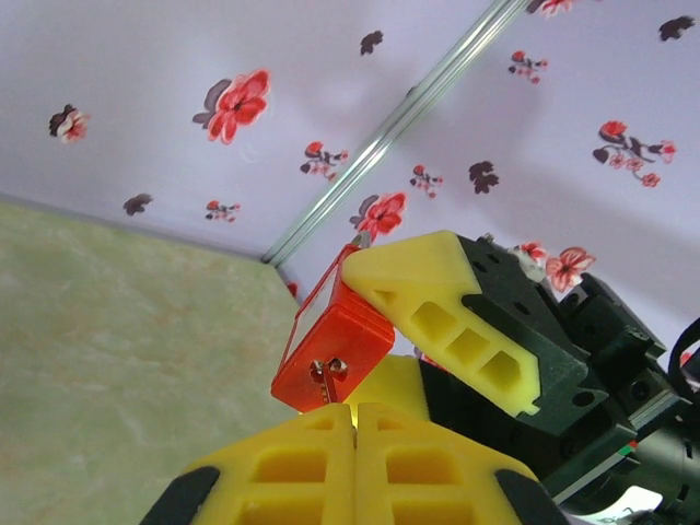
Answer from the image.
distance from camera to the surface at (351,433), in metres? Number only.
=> 0.074
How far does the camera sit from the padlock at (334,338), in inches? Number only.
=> 4.7
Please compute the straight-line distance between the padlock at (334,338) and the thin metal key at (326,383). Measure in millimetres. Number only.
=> 15
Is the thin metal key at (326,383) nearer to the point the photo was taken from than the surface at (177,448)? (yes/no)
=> Yes.
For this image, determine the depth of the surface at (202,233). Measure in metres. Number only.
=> 0.724
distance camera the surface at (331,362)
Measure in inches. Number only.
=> 4.9
